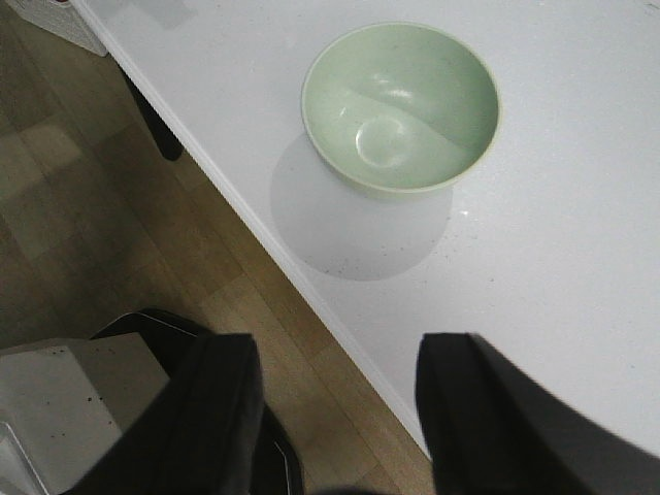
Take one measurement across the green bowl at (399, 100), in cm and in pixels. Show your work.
Real span ≈ 12.5 cm
Edges: (334, 42), (463, 171)
Span in the image = √((463 − 334)² + (171 − 42)²) = 182 px
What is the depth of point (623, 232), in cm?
38.0
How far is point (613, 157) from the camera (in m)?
0.402
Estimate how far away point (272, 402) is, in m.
1.086
